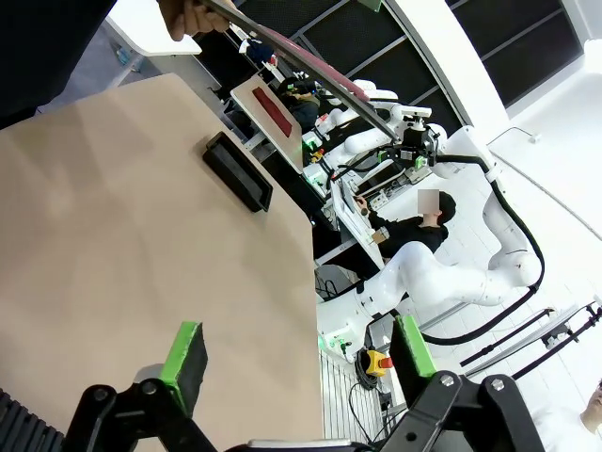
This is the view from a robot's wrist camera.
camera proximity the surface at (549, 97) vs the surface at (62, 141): The surface at (62, 141).
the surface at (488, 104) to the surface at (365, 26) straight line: 2.03 meters.
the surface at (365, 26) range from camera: 3.88 meters.
